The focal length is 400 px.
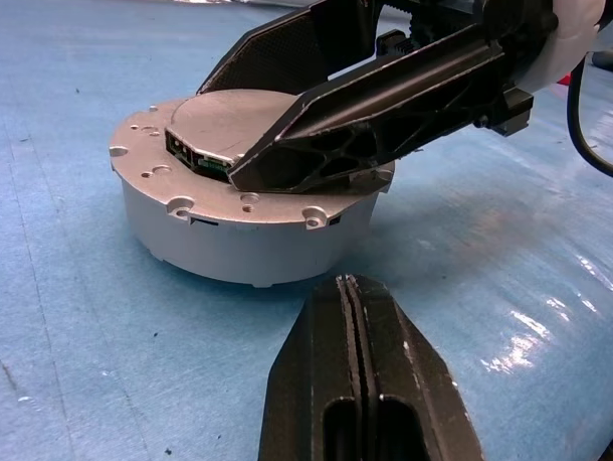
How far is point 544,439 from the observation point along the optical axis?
12.5 centimetres

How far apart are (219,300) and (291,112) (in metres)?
0.072

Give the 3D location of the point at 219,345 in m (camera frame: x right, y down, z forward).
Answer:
(-0.028, 0.038, 0.128)

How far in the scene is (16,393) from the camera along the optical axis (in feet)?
0.345

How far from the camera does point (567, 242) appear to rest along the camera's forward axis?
0.745 feet

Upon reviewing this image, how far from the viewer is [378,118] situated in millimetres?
97

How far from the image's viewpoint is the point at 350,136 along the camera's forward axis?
10.0cm

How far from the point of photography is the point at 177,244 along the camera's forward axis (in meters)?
0.118

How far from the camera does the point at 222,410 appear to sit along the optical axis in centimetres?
11.2

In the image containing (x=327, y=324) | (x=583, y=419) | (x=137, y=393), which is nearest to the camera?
(x=327, y=324)

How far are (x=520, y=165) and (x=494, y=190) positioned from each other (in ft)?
0.195

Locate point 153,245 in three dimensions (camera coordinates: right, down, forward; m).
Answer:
(-0.049, 0.005, 0.125)

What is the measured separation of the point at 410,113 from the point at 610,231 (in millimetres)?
224

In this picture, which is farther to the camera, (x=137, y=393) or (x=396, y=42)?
(x=396, y=42)

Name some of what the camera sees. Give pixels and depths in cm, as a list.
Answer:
- motor housing [237, 243]: 11.2 cm

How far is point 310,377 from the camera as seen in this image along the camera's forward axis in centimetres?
6.1

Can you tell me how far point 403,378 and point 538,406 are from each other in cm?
10.5

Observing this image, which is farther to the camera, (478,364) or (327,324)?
(478,364)
